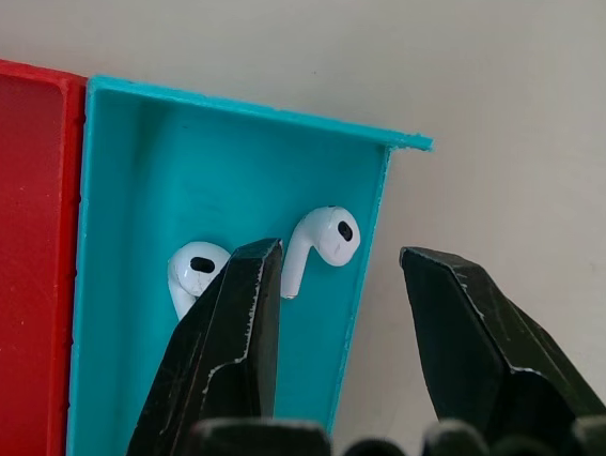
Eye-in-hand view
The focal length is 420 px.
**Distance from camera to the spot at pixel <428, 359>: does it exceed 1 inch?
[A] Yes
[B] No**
A

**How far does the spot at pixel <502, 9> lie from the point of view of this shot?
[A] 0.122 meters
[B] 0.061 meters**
A

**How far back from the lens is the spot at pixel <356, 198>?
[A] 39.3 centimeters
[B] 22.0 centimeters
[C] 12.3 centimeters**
C

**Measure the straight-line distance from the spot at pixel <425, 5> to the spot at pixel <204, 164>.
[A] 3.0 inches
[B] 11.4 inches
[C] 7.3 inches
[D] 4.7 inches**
A

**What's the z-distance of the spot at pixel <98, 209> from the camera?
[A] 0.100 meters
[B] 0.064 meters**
A

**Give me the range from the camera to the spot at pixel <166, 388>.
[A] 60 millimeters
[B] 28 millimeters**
A

